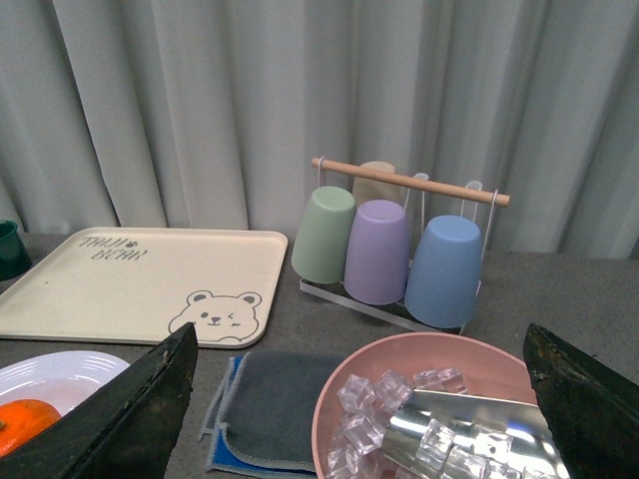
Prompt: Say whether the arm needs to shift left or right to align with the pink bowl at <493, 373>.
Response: Right

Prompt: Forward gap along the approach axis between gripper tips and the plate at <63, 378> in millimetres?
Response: About 215 mm

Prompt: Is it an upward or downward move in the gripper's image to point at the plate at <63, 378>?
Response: Down

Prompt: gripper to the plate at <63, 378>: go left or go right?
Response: Left

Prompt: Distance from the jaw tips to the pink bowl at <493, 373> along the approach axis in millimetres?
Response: About 167 mm

